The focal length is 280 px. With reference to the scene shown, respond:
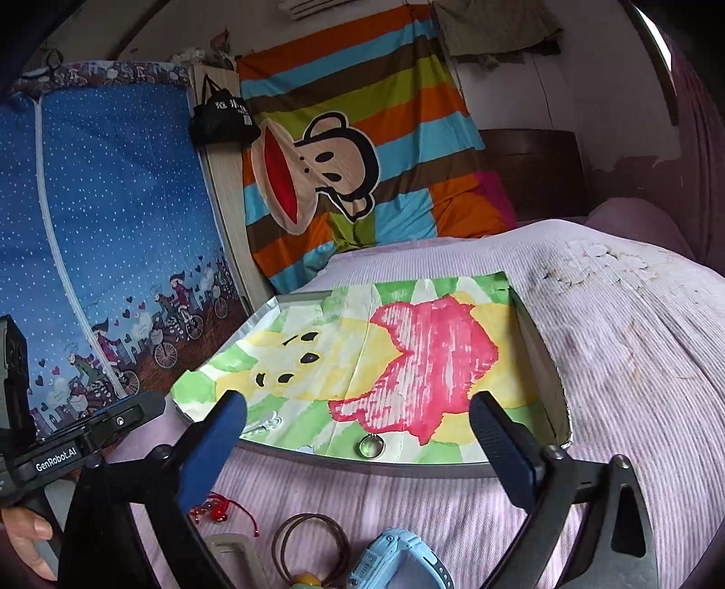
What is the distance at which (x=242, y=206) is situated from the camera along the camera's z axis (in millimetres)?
1295

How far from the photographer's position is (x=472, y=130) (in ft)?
3.750

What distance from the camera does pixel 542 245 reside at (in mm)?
364

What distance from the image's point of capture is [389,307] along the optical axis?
36.3cm

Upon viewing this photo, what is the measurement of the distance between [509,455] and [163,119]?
1.364 metres

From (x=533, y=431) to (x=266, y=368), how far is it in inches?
11.39

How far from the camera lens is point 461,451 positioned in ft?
0.599

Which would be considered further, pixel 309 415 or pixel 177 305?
pixel 177 305

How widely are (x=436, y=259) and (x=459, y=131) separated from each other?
45.47 inches

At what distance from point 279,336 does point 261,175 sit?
1.240 metres

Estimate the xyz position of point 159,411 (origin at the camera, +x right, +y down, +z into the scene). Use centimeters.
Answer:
(-13.2, 6.4, 14.3)

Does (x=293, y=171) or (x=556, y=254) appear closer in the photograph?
(x=556, y=254)

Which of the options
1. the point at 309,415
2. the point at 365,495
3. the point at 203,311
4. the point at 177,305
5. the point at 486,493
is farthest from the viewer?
the point at 203,311

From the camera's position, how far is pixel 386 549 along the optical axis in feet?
0.372

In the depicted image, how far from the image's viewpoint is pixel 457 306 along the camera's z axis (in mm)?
330

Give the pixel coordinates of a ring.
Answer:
(372, 446)

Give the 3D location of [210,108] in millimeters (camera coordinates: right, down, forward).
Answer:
(-657, -923, 850)

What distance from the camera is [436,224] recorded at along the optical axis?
112.3 centimetres
